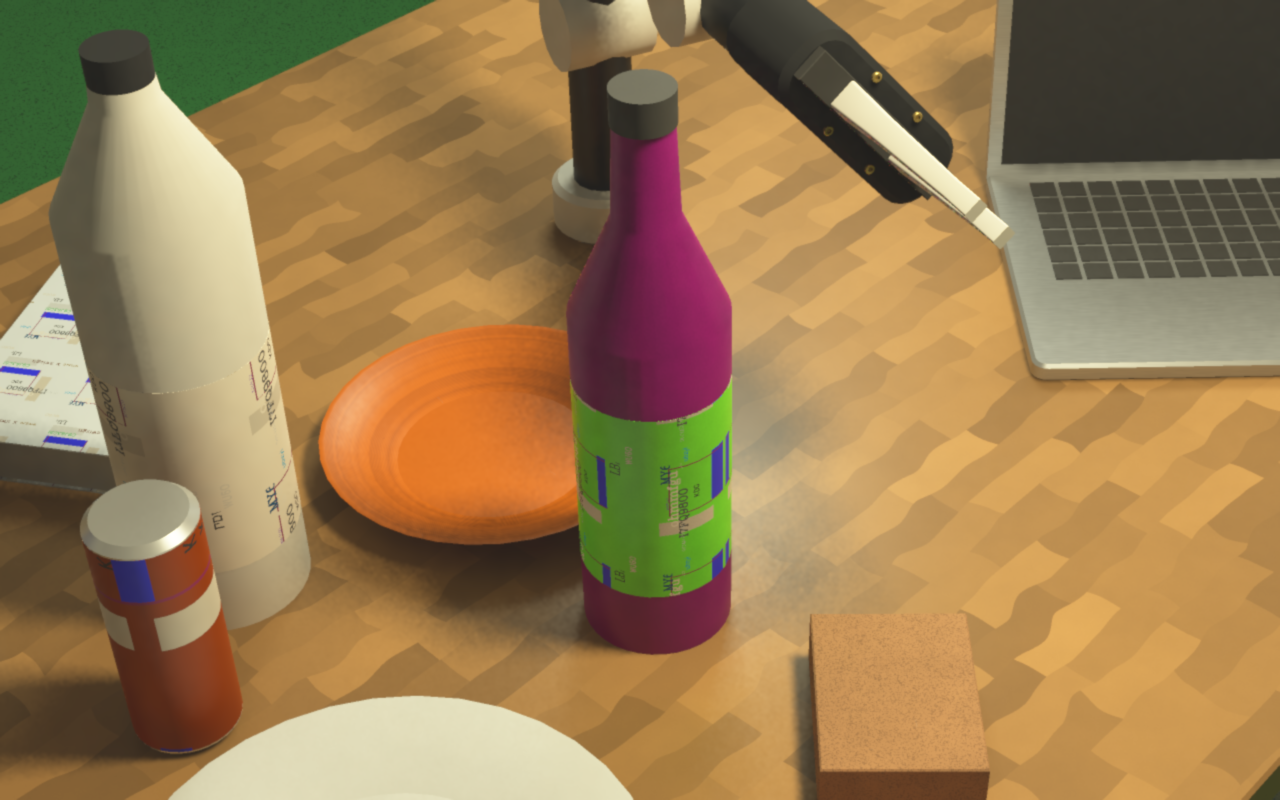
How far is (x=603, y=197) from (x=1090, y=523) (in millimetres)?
387

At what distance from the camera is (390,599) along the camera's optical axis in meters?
1.02

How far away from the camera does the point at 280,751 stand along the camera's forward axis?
0.92m

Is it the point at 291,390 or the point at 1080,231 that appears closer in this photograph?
the point at 291,390

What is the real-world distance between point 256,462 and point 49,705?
0.16m

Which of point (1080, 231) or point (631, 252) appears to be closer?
point (631, 252)

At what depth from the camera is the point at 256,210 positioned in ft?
4.32

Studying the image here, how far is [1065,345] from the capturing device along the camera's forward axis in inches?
45.41

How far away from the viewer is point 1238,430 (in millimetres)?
1106

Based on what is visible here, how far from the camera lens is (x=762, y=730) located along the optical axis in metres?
0.94

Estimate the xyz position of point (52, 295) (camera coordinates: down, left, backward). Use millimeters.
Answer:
(-64, 358, -1192)

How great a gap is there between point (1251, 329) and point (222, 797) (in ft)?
2.14

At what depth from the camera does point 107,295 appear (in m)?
0.88

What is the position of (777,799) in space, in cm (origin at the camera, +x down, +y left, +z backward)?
(18.5, -6.4, -90.6)

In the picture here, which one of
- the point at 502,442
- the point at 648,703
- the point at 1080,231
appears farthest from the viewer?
the point at 1080,231

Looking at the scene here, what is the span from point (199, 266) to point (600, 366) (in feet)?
0.60

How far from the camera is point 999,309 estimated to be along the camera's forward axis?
1204 millimetres
